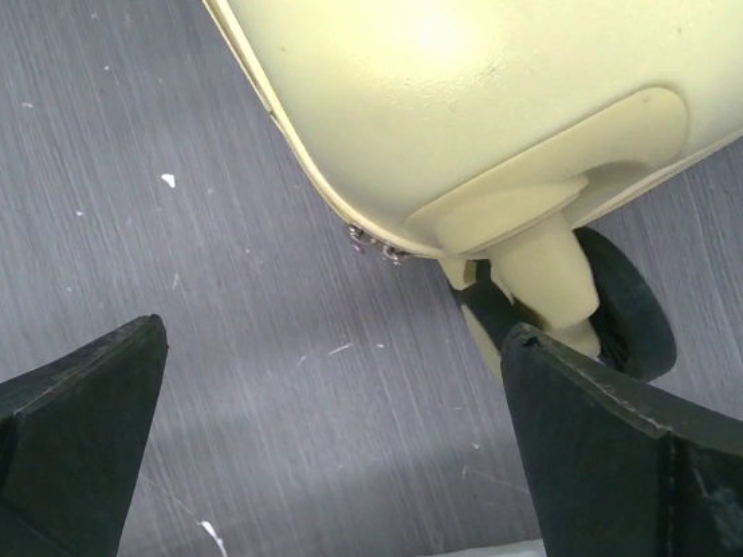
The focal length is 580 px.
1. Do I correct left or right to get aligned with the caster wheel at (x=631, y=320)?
It's right for the caster wheel at (x=631, y=320).
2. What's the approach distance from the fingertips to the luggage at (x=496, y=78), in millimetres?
I'd say 36 millimetres.
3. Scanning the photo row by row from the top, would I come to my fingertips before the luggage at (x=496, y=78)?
No.
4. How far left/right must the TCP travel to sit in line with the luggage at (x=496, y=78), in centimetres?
Close to 3.9 centimetres to the right.
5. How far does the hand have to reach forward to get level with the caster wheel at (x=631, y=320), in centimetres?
1.0 centimetres forward.
